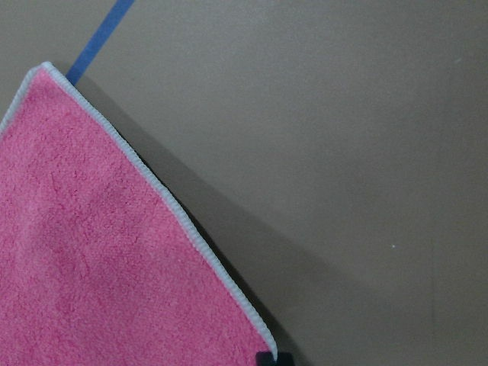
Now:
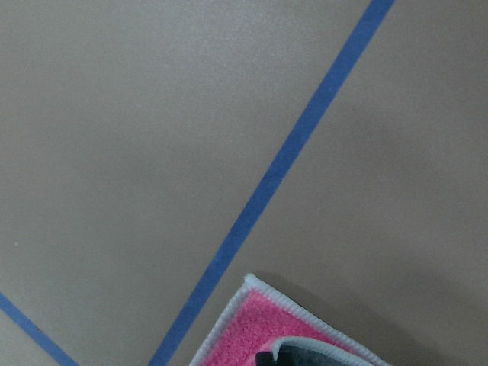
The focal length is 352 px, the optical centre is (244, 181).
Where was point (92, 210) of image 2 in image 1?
out of view
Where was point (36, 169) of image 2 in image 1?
out of view
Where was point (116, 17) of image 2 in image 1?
out of view
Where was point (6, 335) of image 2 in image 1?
out of view
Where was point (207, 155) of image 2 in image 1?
out of view
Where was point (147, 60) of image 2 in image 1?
out of view
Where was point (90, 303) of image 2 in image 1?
out of view
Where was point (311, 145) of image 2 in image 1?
out of view
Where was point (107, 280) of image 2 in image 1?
[1, 68]
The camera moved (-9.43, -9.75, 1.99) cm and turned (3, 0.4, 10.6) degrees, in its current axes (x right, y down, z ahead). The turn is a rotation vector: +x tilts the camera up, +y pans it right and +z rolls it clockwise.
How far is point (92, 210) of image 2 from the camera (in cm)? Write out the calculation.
In image 1: out of view, so can't triangulate
Depth by eye ≈ 22.8 cm
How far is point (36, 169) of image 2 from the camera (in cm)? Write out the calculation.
In image 1: out of view, so can't triangulate
Depth by eye ≈ 24.1 cm
